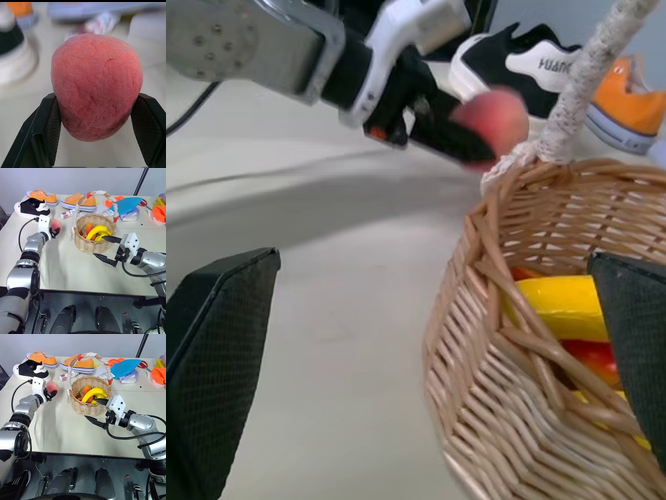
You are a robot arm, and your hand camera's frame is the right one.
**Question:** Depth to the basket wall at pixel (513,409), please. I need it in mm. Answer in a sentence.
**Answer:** Measured from the camera, the basket wall at pixel (513,409) is 167 mm away.

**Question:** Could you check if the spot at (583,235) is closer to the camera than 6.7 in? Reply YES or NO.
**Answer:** NO

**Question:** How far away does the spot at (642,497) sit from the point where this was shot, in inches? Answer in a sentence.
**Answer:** In camera coordinates, the spot at (642,497) has a depth of 5.8 in.

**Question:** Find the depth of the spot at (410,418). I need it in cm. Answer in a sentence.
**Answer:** The spot at (410,418) lies at roughly 22.6 cm from the camera.

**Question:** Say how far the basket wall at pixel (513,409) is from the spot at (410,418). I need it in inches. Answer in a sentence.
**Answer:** The real-world distance between the basket wall at pixel (513,409) and the spot at (410,418) is approximately 3.0 in.

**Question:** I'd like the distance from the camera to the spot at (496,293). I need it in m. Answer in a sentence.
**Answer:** The spot at (496,293) lies at roughly 0.168 m from the camera.

